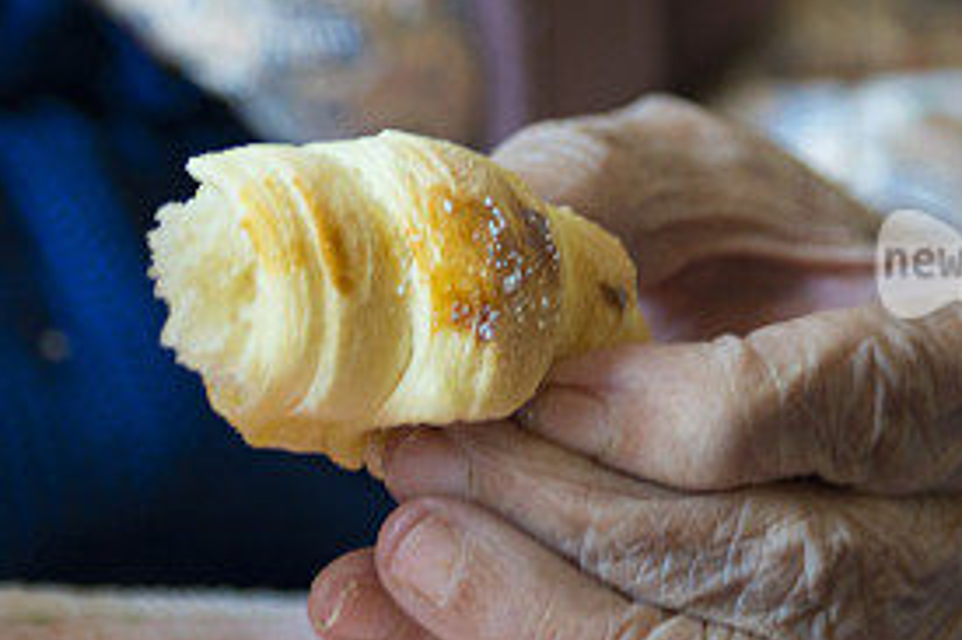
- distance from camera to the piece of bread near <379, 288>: 40 centimetres
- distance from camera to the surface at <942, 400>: 45 centimetres
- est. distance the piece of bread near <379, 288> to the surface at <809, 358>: 7 centimetres
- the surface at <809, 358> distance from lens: 43 centimetres
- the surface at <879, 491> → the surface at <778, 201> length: 5 centimetres
